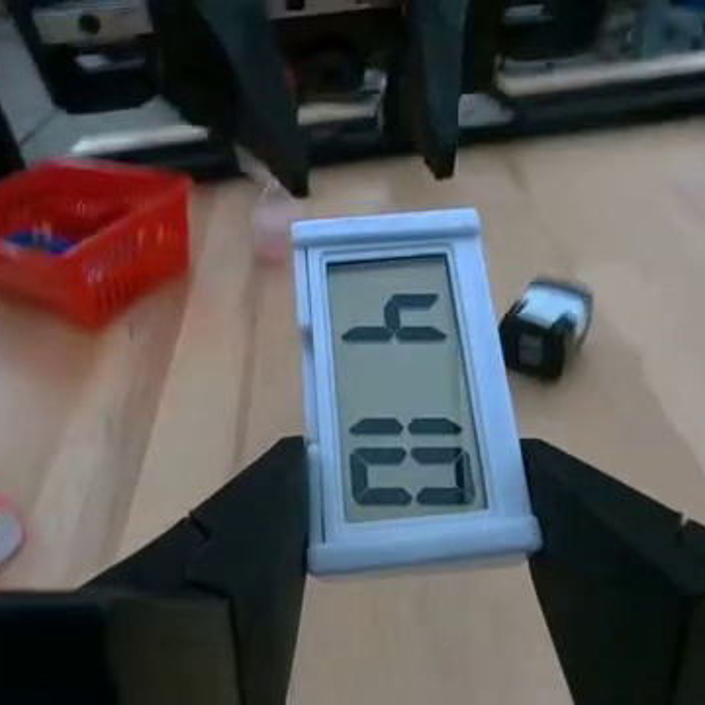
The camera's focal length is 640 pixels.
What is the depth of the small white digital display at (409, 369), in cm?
10.8
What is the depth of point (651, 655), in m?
0.064
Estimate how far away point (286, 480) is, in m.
0.086
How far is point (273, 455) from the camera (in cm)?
9.7
